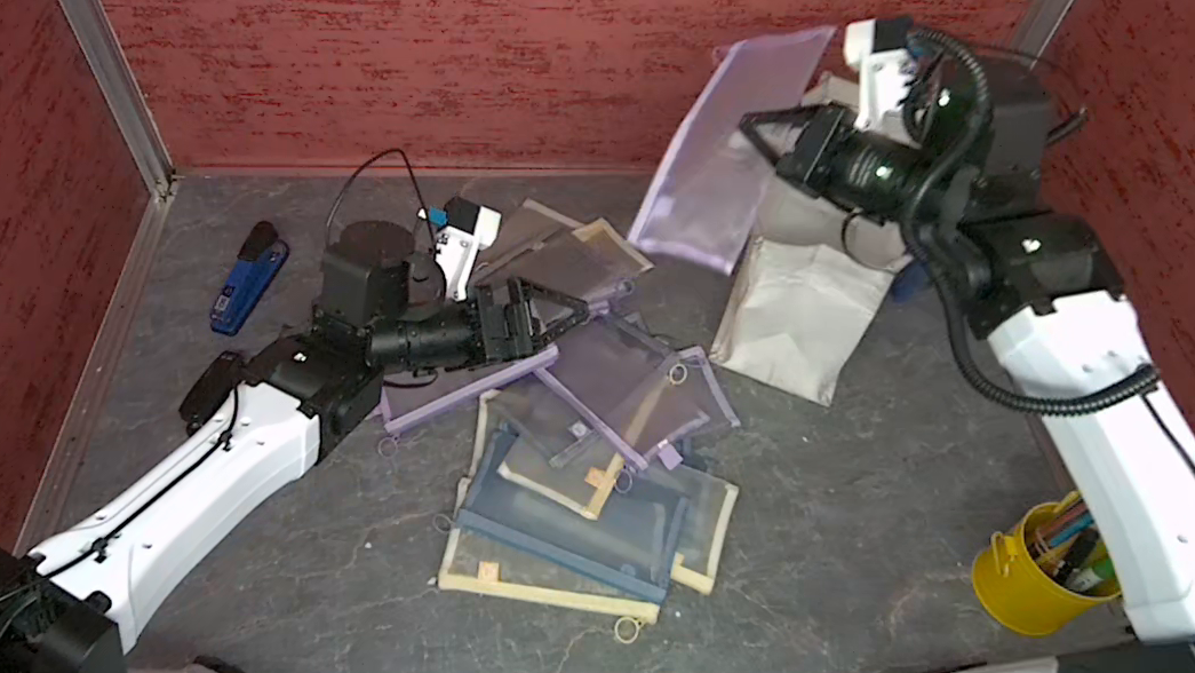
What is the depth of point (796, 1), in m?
1.037
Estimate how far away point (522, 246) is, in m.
1.091
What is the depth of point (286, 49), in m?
1.093
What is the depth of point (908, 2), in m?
1.039
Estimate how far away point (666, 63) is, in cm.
111.0
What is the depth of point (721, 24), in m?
1.059
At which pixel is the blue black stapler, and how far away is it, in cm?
(262, 250), 108.1 cm
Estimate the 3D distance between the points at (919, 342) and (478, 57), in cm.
68.1
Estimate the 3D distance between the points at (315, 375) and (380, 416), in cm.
39.7
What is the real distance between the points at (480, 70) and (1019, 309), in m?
0.769
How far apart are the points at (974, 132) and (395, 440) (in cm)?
68.1
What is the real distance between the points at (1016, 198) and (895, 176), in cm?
7.7
